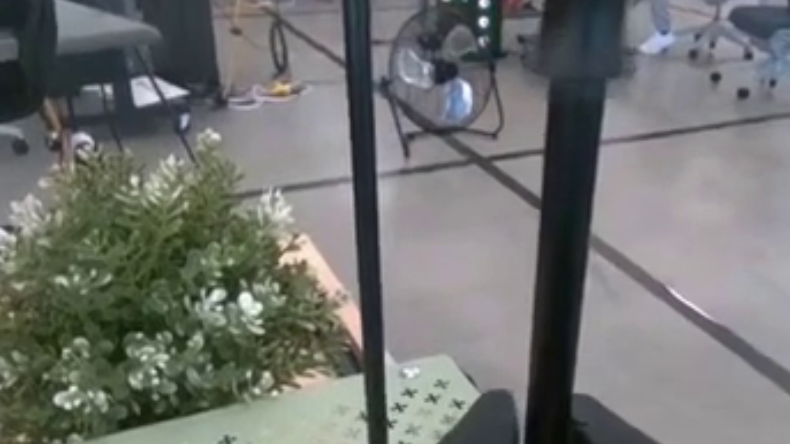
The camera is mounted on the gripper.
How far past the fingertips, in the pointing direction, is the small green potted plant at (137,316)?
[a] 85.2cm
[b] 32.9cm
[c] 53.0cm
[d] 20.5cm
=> [d] 20.5cm
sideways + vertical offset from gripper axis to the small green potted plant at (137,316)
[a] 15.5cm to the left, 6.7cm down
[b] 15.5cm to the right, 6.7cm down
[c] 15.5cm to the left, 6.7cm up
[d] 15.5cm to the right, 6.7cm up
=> [a] 15.5cm to the left, 6.7cm down
